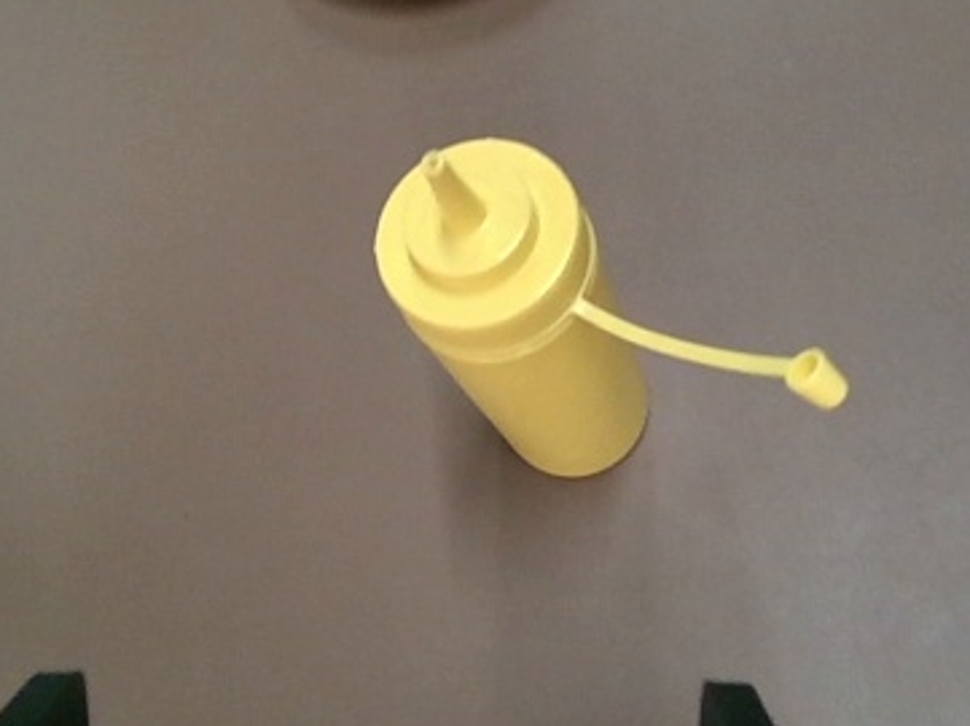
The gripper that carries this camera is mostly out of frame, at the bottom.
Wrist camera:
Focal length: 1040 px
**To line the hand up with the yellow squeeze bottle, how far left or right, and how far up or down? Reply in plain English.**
About 16 mm to the right and 68 mm up.

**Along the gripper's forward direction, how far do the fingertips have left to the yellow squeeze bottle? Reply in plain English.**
Still 130 mm.

